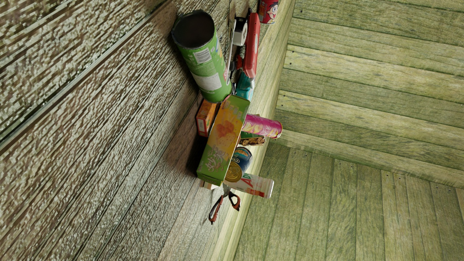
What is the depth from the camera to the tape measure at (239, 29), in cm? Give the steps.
Edges: (242, 17), (239, 46)
True size parallel to the image plane ≈ 7.9 cm
Size in the image = √((242 - 239)² + (46 - 17)²) = 29 px
Focal length ≈ 330 px
Depth = focal length × true size / size in the image = 330 × 7.9 / 29 = 89.9 cm
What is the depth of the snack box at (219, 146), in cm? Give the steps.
Edges: (238, 97), (207, 182)
True size parallel to the image plane ≈ 23.3 cm
Size in the image = √((238 - 207)² + (182 - 97)²) = 90 px
Depth = focal length × true size / size in the image = 330 × 23.3 / 90 = 85.4 cm
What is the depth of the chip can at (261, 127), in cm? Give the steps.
Edges: (244, 122), (282, 130)
True size parallel to the image plane ≈ 14.5 cm
Size in the image = √((282 - 244)² + (130 - 122)²) = 39 px
Depth = focal length × true size / size in the image = 330 × 14.5 / 39 = 122.7 cm
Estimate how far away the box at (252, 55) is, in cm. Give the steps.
Edges: (257, 13), (251, 87)
True size parallel to the image plane ≈ 23.8 cm
Size in the image = √((257 - 251)² + (87 - 13)²) = 74 px
Depth = focal length × true size / size in the image = 330 × 23.8 / 74 = 106.1 cm
